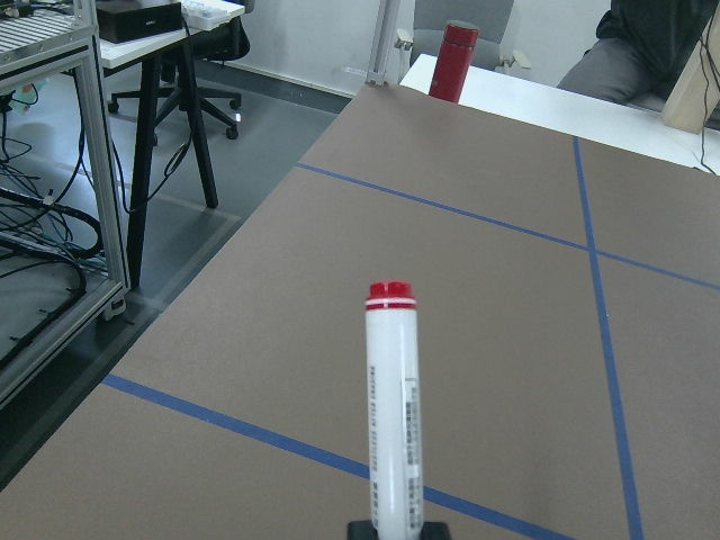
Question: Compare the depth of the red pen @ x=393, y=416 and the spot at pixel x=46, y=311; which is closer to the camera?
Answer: red pen @ x=393, y=416

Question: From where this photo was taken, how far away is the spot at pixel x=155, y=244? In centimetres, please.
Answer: 184.2

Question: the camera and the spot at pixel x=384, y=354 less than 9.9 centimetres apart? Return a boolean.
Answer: False

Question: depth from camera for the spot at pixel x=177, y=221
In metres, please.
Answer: 1.966

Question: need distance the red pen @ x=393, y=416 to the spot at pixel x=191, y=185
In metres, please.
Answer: 2.181

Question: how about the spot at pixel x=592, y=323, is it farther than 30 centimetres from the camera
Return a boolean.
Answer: True

